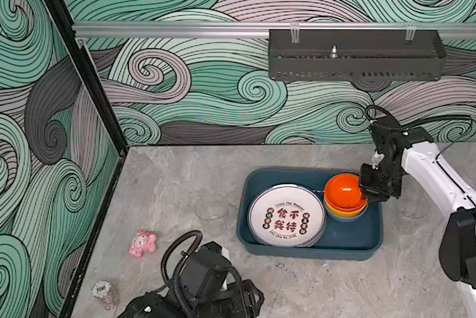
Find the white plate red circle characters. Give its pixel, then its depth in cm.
(288, 215), 104.4 cm
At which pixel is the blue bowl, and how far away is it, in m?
(334, 216), 1.030 m
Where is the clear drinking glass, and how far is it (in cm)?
(213, 211), 105.3 cm
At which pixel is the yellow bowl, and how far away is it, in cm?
(340, 215), 103.0 cm
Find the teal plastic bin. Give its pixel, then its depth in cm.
(282, 211), 105.7 cm
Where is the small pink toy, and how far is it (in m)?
(144, 241), 0.985 m
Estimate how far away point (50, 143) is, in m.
0.928
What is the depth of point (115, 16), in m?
0.976
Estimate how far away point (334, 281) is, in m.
0.957
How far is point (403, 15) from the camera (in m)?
0.980
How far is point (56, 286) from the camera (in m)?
0.946
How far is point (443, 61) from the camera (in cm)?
90.8
